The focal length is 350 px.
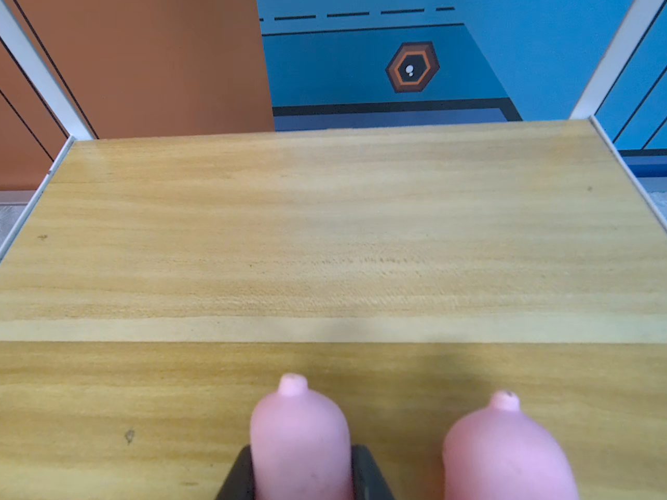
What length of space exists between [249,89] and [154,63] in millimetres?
90

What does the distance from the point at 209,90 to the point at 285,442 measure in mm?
345

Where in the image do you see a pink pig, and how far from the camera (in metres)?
[297,430], 0.078 metres

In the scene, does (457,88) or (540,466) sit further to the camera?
(457,88)

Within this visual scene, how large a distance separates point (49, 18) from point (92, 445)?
353 mm

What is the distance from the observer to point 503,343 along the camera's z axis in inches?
4.99

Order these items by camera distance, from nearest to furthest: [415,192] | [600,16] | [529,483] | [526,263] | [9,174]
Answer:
[529,483] → [526,263] → [415,192] → [600,16] → [9,174]

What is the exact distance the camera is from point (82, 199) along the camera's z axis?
16.8cm

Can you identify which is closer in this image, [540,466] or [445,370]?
[540,466]

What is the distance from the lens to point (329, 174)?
0.176 meters

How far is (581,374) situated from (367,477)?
0.280 feet

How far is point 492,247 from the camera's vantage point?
0.495 ft

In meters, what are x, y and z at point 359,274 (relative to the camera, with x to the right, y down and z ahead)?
(0.010, 0.009, 0.143)

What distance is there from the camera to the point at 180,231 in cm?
15.6

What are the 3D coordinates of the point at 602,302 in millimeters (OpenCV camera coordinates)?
(98, 18, 137)

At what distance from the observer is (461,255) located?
0.487 feet

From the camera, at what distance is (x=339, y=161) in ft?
0.596

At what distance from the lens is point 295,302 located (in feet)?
0.445
